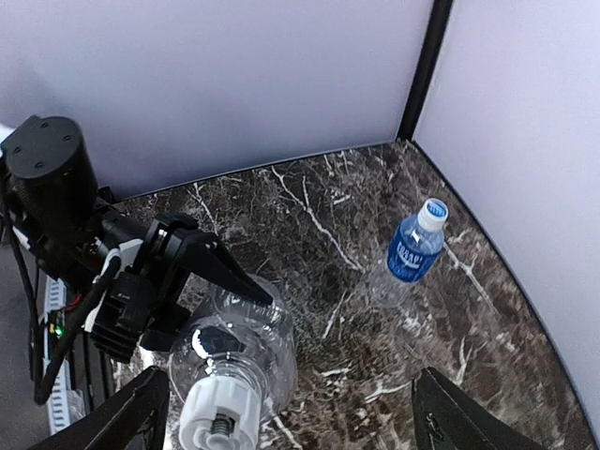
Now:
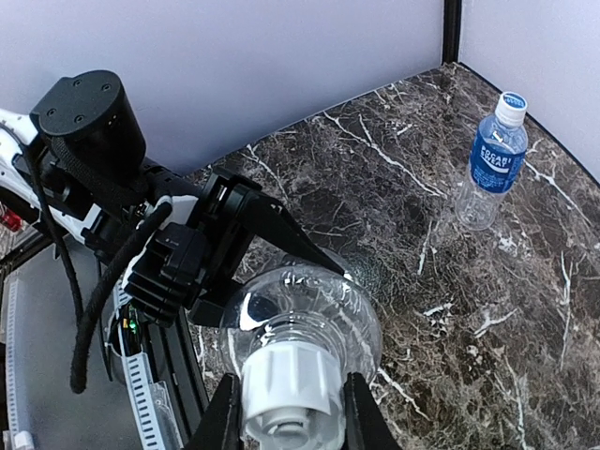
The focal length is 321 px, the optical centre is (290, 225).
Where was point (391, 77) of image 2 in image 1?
[346, 142]
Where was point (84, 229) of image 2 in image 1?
[30, 239]
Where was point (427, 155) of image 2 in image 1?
[357, 228]
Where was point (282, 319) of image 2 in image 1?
moved
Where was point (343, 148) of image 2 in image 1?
[280, 207]
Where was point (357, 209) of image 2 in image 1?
[280, 268]
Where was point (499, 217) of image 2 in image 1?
[409, 297]
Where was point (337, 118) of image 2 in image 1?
[282, 175]
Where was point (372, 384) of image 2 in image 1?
[266, 427]
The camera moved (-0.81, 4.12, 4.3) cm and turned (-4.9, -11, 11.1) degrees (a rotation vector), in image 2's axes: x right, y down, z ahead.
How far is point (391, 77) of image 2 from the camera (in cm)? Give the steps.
In image 1: (346, 142)
Lens distortion: too large to triangulate
Depth by eye ≈ 64.8 cm
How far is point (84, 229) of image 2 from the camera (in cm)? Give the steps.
In image 1: (30, 239)
Lens distortion: too large to triangulate
Depth by eye ≈ 35.8 cm
